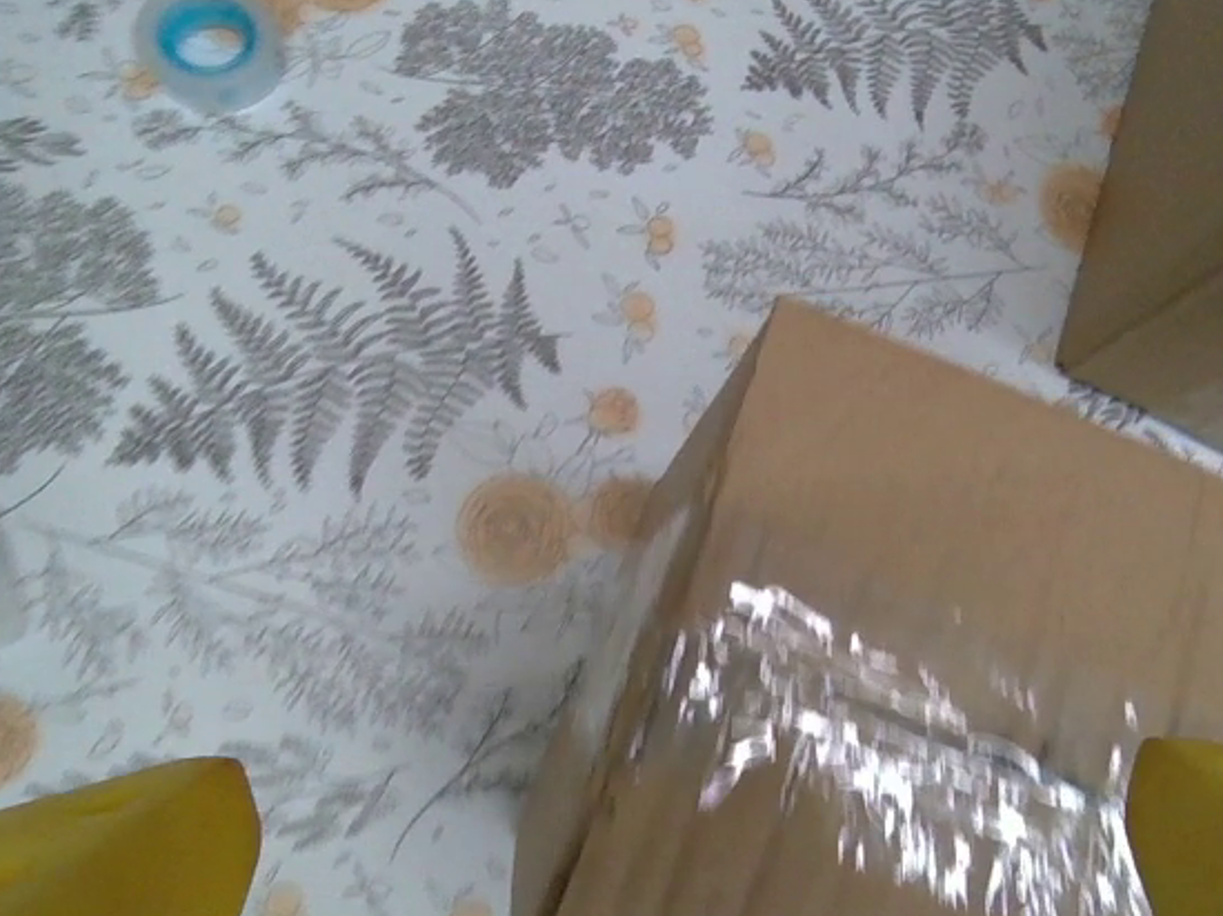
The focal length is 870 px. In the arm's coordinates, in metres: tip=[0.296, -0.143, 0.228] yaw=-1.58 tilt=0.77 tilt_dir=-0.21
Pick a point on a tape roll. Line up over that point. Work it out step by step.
Tape roll: pixel (216, 41)
Where the gripper would land: (628, 777)
Offset right in the image ≈ -0.142 m
Offset up in the image ≈ 0.266 m
Image right, in the arm's axes = (cos(yaw), sin(yaw)) = (cos(-1.58), sin(-1.58)) = (-0.009, -1.000)
Image up, in the arm's axes = (-sin(yaw), cos(yaw)) = (1.000, -0.009)
Move = offset right * image right + offset up * image up = -0.142 * (-0.009, -1.000) + 0.266 * (1.000, -0.009) = (0.267, 0.140) m
Target = tip + move = (0.296, -0.143) + (0.267, 0.140) = (0.563, -0.003) m
Length of the move = sqrt(0.267^2 + 0.140^2) = 0.301 m
Lined up before the move (within 0.02 m)? 0.301 >= 0.02, so no
